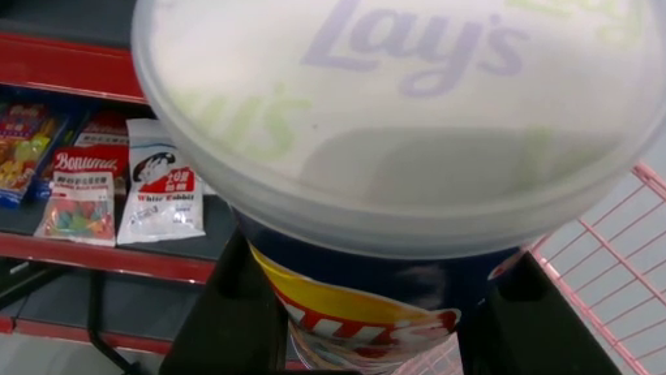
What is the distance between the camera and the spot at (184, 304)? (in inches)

roughly 40.9in

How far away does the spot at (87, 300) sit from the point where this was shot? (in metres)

roughly 1.034m

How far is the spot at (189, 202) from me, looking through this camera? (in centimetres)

roughly 69.8cm

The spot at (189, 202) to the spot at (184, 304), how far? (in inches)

roughly 17.7in

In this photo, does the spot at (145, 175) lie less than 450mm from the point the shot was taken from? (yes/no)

no

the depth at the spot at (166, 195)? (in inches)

roughly 27.4in

